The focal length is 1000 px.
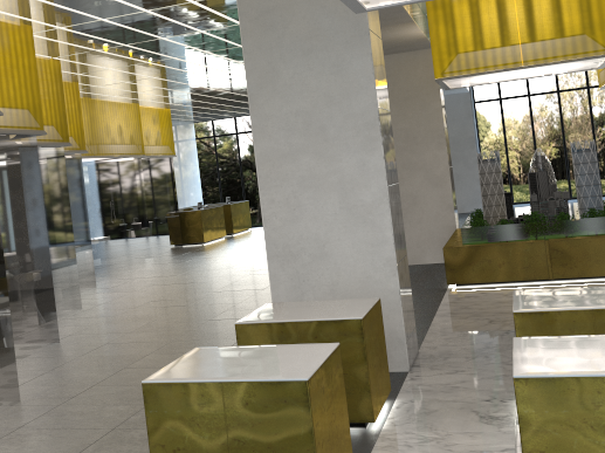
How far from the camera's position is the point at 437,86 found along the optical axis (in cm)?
2701

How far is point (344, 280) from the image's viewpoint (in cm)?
1376

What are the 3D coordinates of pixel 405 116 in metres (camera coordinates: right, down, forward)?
(2.46, -2.80, 27.18)

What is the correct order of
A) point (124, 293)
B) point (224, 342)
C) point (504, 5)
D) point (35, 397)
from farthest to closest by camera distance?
1. point (124, 293)
2. point (504, 5)
3. point (224, 342)
4. point (35, 397)

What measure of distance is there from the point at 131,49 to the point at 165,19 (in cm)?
370

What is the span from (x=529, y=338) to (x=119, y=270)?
25746 mm

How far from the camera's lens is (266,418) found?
25.5 ft

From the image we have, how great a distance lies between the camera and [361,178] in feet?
44.7

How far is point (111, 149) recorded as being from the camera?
3456 centimetres

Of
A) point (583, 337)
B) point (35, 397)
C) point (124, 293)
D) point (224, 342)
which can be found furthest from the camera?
point (124, 293)

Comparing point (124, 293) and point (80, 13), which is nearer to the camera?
point (80, 13)

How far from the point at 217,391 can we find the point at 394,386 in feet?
17.4

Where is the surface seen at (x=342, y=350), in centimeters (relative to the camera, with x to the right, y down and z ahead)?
(35, 124, 1069)

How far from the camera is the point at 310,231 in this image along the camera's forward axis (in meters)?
13.8

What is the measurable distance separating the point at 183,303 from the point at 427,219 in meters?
7.45

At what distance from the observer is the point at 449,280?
21754 mm

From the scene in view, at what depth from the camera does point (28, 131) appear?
679 inches

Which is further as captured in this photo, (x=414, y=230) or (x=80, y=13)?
(x=414, y=230)

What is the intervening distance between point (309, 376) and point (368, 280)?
5.98 m

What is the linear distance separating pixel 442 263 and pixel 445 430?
16489 millimetres

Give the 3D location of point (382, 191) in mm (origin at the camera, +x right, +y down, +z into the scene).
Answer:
(943, -452, 13593)

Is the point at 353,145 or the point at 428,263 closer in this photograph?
the point at 353,145

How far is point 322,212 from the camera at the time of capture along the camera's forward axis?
45.1ft
